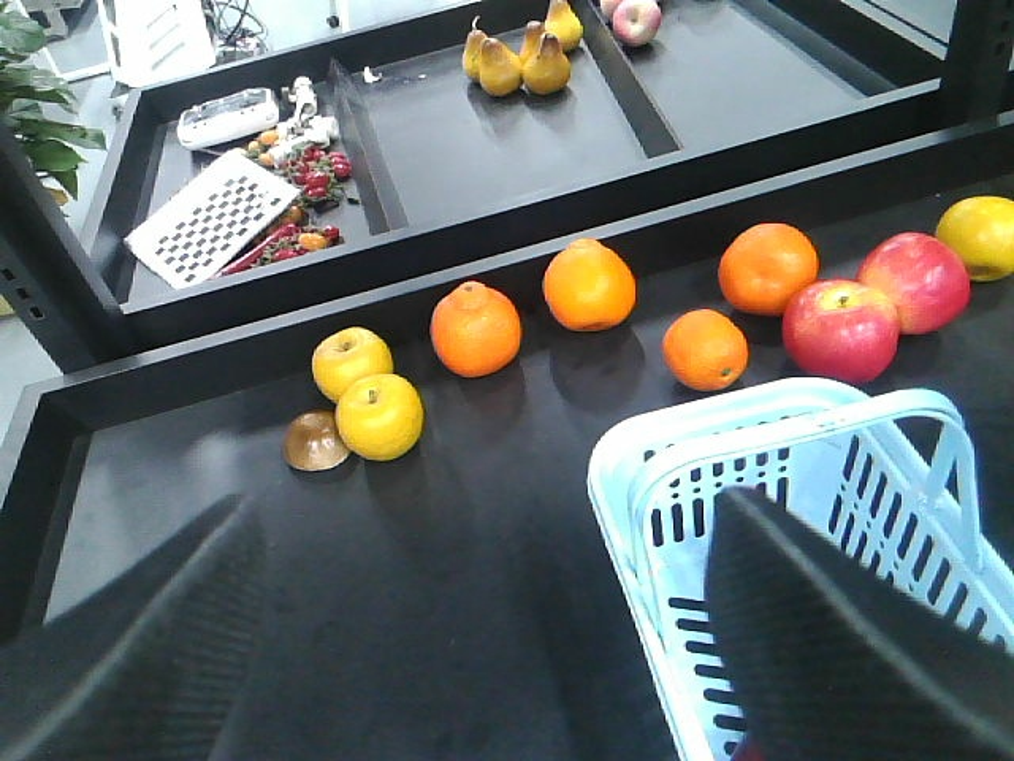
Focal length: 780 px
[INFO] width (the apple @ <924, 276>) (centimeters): 8.7
